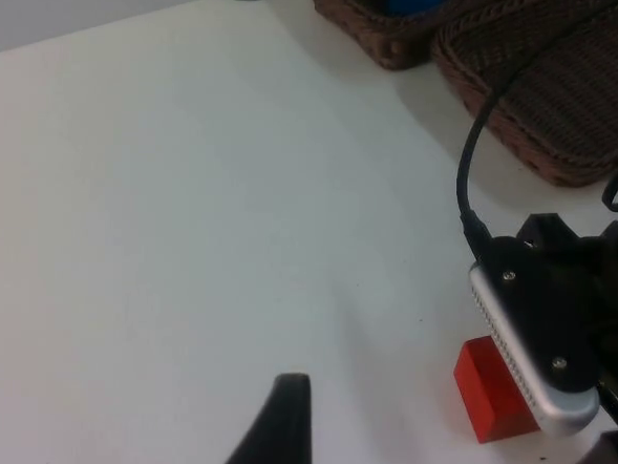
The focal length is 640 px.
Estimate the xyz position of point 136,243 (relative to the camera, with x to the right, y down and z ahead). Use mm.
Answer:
(-135, 9, 506)

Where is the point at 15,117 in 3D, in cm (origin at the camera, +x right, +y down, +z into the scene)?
(-26.9, -10.5, 59.6)

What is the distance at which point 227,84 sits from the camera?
0.611 m

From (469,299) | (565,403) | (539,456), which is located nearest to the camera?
(565,403)

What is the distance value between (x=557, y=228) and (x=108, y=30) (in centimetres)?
51.9

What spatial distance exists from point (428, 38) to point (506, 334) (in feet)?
1.200

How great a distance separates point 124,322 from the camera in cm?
46.4

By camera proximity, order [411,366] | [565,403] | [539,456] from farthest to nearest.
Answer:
[411,366]
[539,456]
[565,403]

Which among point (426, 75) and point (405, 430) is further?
point (426, 75)

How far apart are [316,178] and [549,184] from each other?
188 mm

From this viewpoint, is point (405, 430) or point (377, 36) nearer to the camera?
point (405, 430)

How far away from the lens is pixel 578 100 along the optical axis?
21.87 inches

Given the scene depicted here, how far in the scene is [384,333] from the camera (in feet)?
1.477

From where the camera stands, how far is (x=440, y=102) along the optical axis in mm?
583

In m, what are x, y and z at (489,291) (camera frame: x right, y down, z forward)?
(0.080, 0.026, 0.285)

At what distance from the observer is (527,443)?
40.1cm

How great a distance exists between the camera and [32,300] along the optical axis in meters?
0.479

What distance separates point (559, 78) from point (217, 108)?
30.6cm

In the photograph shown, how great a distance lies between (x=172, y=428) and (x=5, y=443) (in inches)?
4.20

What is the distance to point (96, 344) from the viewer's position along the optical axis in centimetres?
45.5

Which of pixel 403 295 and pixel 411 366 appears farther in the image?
pixel 403 295

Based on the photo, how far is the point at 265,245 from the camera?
0.500 m

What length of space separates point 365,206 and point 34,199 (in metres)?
0.273
